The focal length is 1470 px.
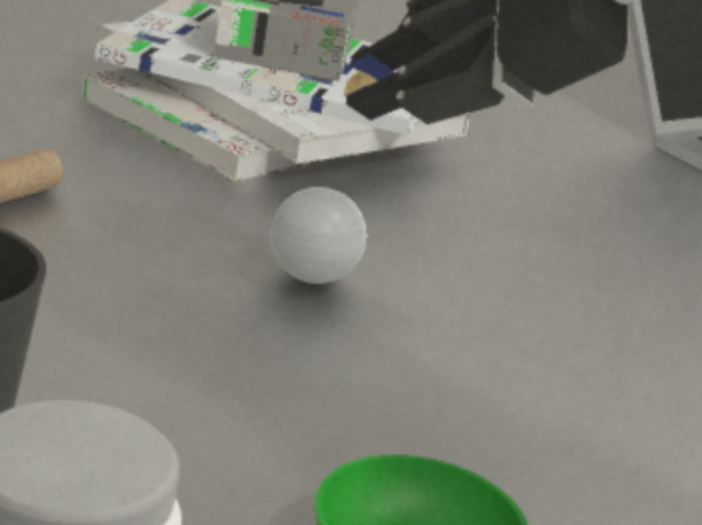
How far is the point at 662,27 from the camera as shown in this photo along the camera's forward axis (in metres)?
1.222

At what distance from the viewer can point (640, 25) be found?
1.207m

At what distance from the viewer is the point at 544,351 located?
2.772 feet

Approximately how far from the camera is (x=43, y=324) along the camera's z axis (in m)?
0.778

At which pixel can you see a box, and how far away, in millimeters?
[284,31], 1059 millimeters

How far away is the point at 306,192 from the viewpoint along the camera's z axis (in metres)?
0.857

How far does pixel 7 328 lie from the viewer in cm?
57.9
